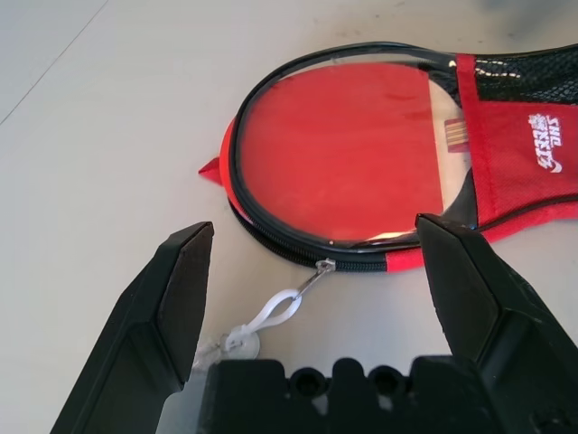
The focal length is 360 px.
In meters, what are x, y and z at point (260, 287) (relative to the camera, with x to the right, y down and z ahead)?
(-0.018, 0.043, 0.225)

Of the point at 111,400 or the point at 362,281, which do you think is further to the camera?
the point at 362,281

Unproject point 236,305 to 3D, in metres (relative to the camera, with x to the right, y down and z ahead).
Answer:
(-0.033, 0.054, 0.222)

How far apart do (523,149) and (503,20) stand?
0.17 meters

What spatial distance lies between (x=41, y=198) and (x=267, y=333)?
0.23 metres

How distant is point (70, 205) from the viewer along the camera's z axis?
29.1 centimetres

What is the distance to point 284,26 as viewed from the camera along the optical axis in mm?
378

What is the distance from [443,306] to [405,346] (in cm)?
10.0

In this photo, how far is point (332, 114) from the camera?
0.887 ft

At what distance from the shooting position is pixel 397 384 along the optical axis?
0.201ft

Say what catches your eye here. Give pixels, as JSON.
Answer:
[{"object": "white zipper cord", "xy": [272, 311]}]

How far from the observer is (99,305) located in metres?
0.24

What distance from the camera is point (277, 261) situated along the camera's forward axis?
0.23m

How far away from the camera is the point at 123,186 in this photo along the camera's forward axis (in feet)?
0.96

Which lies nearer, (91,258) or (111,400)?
(111,400)

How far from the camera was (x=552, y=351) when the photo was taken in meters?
0.07

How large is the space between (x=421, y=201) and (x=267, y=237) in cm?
10.1

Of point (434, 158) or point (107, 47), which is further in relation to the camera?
point (107, 47)
